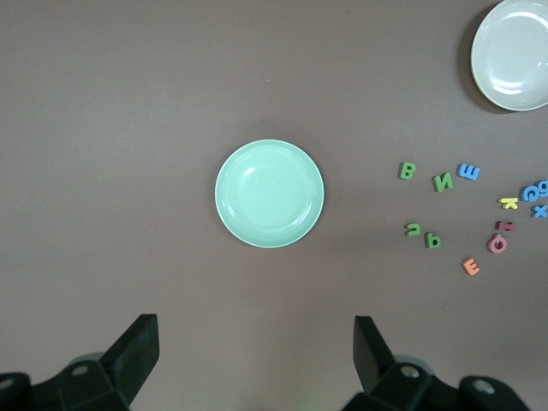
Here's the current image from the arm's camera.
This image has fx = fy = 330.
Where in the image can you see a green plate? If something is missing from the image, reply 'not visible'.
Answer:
269,194
